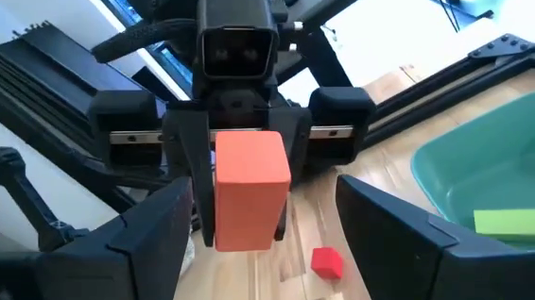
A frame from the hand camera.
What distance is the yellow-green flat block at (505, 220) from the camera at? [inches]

about 12.4 inches

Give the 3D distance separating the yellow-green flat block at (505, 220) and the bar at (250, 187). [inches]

about 13.2 inches

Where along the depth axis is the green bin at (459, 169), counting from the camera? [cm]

about 37.9 centimetres

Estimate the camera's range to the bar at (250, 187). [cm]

about 13.0 centimetres

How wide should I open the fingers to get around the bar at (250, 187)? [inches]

about 1.3 inches

